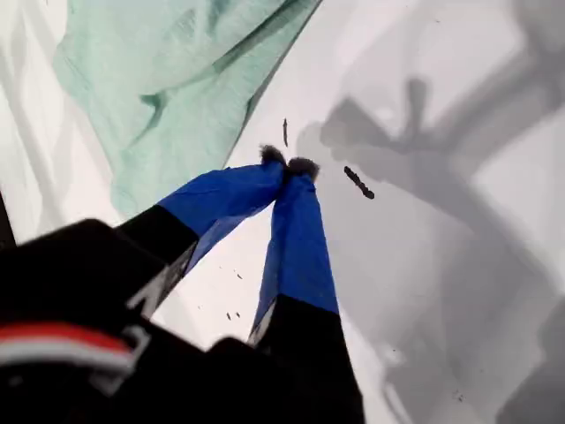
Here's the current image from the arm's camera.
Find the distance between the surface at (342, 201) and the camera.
6.6 in
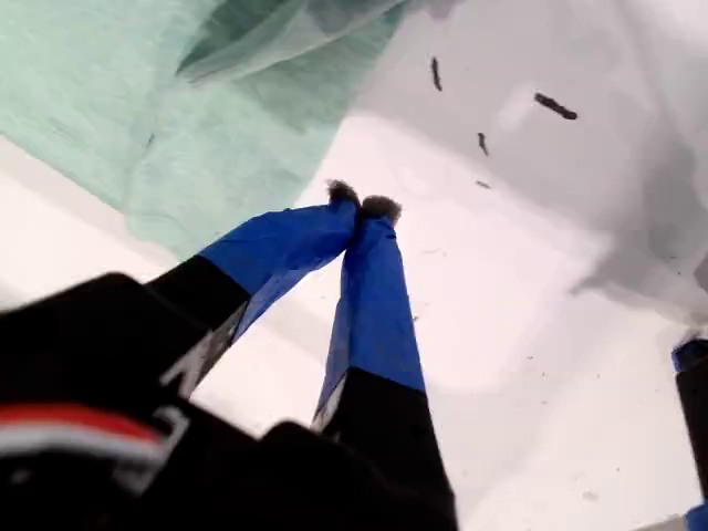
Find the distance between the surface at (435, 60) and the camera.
7.4 in
